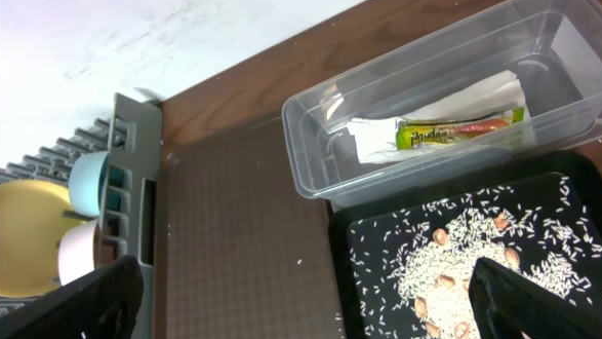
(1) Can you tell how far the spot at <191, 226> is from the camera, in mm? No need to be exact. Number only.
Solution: 535
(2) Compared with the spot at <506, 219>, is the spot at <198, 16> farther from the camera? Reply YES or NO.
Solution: YES
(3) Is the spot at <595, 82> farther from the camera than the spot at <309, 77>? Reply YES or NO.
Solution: NO
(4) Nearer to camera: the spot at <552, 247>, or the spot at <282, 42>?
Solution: spot at <552, 247>
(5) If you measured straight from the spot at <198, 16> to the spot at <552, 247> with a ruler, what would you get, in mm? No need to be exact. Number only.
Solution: 549
